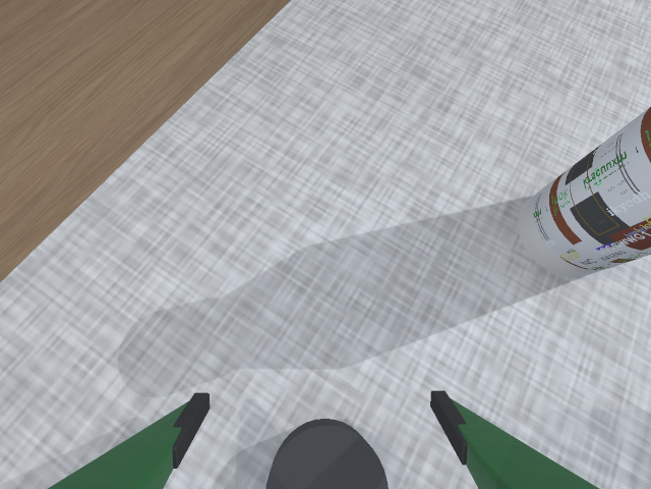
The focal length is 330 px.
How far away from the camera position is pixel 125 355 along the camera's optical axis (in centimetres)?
16.2

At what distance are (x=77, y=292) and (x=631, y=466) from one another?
282 mm

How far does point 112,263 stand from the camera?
0.581ft

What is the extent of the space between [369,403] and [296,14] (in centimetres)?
26.7

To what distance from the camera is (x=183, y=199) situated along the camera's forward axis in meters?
0.19

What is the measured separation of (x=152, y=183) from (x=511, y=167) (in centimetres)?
22.0

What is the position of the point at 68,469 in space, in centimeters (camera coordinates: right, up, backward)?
(-11.1, -9.7, -14.5)

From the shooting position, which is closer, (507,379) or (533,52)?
(507,379)

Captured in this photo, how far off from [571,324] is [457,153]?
0.12 m

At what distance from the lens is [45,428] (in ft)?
0.49

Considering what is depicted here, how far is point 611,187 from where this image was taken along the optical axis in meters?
0.14

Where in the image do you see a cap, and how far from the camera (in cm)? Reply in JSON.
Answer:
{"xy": [326, 459], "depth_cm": 13.4}

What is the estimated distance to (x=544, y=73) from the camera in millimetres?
244

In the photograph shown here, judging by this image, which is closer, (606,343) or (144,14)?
(606,343)

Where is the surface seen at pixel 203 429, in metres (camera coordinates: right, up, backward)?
(-0.056, -0.084, -0.153)

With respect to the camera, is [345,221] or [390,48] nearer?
[345,221]

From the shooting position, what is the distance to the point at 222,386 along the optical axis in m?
0.16

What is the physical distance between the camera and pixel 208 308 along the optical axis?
0.564 feet
